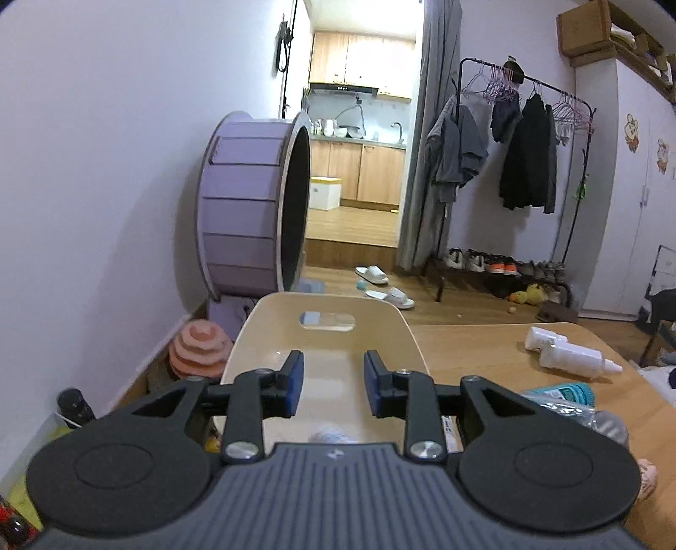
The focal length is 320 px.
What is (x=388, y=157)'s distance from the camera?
321.2 cm

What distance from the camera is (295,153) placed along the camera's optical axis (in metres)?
1.438

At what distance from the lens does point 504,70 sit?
1.427m

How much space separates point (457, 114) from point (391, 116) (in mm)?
2184

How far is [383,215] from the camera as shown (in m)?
3.107

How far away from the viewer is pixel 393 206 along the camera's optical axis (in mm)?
3354

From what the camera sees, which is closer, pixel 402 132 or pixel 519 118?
pixel 519 118

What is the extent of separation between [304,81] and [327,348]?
137.22 inches

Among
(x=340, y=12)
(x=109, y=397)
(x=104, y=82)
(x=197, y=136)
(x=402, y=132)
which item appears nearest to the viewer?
(x=104, y=82)

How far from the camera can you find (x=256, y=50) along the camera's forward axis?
1.361 metres

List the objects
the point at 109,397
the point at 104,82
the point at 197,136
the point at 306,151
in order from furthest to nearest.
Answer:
the point at 306,151, the point at 197,136, the point at 109,397, the point at 104,82

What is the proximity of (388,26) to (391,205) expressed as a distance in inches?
83.13

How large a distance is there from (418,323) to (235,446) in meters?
1.509

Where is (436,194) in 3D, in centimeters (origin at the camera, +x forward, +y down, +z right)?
(173.0, -51.9, 59.2)

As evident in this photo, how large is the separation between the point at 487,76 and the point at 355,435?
6.837 feet

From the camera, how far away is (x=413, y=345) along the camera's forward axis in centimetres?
24.6

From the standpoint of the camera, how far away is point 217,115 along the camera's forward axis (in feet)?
3.755

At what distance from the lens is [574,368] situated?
1.014 feet

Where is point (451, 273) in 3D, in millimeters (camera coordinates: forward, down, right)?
(1990, -68, 772)

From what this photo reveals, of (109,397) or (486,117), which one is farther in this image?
(486,117)

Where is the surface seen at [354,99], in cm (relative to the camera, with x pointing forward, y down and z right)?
(340.2, -226.3, 23.8)

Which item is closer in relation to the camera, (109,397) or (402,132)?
(109,397)

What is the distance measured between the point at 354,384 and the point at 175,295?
98.9 cm
